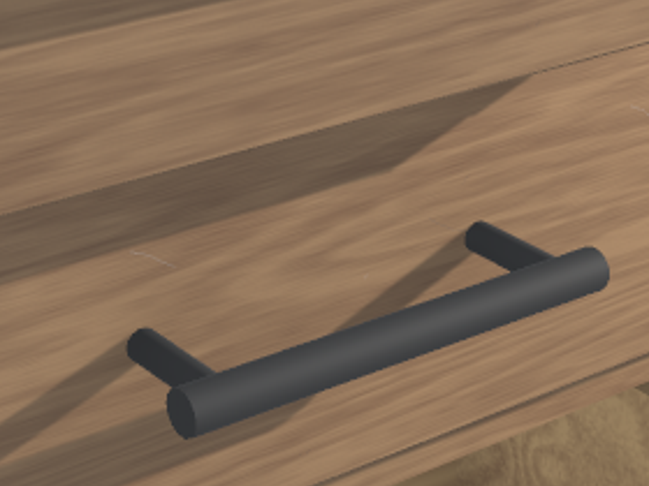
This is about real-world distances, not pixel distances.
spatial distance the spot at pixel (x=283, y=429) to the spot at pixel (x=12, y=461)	7.3 cm
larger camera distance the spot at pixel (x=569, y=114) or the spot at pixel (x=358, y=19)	The spot at pixel (x=569, y=114)
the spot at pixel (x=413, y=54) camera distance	36.2 cm
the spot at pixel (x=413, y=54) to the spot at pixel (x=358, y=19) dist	1.6 cm
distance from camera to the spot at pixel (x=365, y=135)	45.7 cm
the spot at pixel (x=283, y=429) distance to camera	47.4 cm
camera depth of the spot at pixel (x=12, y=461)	42.7 cm
